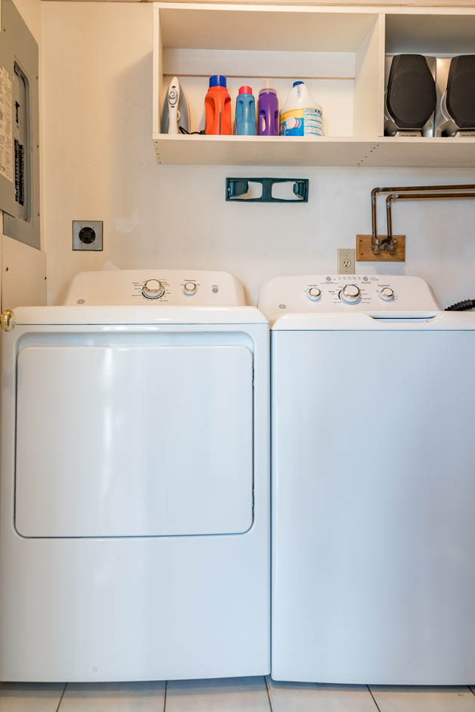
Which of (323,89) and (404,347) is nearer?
(404,347)

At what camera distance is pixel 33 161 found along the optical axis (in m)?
1.70

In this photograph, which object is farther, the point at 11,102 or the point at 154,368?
the point at 11,102

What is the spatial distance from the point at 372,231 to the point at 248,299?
53 centimetres

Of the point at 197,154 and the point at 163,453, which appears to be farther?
the point at 197,154

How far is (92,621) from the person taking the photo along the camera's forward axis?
1209 mm

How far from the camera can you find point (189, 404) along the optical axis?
48.2 inches

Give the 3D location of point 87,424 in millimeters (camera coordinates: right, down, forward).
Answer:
(-359, 165, 1211)

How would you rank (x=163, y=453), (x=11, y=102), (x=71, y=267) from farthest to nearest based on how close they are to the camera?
(x=71, y=267) → (x=11, y=102) → (x=163, y=453)

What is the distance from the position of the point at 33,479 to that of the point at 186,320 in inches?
20.6

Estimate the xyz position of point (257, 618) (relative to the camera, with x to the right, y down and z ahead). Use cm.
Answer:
(5, 64, 123)

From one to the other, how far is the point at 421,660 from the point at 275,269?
4.20 ft

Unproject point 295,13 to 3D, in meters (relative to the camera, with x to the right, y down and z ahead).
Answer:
(0.18, -1.07, 1.60)

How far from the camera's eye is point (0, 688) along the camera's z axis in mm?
1266

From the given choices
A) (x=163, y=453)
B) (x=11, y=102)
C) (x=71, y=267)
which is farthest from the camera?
(x=71, y=267)

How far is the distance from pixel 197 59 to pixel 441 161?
3.12ft

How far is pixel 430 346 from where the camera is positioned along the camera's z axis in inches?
48.3

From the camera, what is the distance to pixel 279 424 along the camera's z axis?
4.02 feet

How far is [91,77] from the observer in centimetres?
182

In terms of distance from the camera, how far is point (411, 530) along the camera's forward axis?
1.23 meters

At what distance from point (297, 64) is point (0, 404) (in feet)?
5.10

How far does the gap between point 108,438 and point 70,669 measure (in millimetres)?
563

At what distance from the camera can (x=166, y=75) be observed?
1.83 metres
